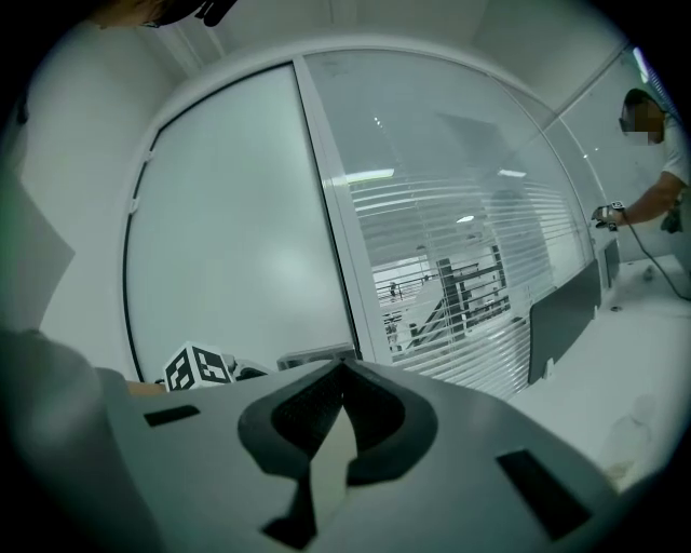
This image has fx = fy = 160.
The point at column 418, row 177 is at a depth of three hundred forty-eight millimetres.
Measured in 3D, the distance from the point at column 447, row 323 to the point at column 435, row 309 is forty-six millimetres.
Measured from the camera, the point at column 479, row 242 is three hundred thirty-nine millimetres away.
